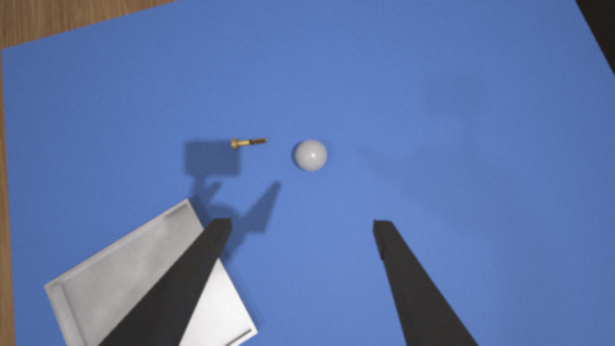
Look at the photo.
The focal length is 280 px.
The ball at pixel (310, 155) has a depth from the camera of 33.7 cm.
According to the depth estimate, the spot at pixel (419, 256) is 34.6 cm from the camera.
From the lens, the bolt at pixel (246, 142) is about 37.4 cm away.
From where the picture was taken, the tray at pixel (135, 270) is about 36.0 cm away.
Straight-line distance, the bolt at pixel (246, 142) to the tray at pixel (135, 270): 21.6 cm.
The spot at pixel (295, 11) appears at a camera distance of 42.0 cm.
